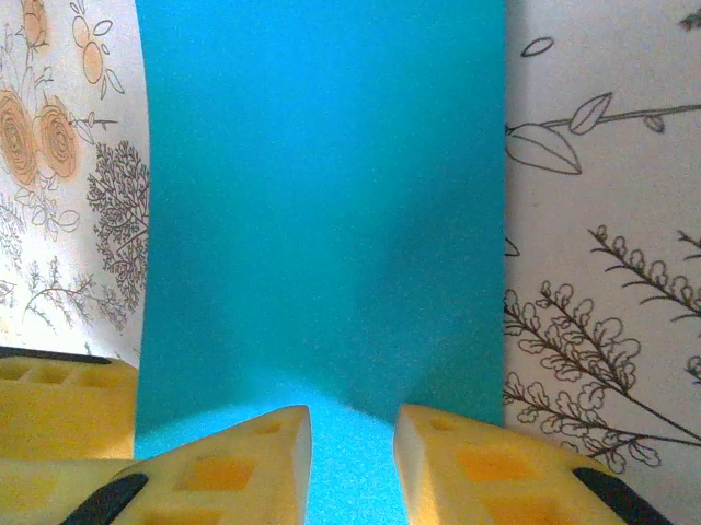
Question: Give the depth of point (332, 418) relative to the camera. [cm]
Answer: It's 10.1 centimeters away.

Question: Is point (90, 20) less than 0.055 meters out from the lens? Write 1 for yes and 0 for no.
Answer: 0

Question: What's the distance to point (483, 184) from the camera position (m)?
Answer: I'd say 0.070 meters.

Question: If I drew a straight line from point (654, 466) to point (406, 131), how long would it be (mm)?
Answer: About 67 millimeters apart.

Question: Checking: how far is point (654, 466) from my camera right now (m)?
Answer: Its depth is about 0.065 meters.

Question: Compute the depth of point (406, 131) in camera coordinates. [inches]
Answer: 3.0 inches.

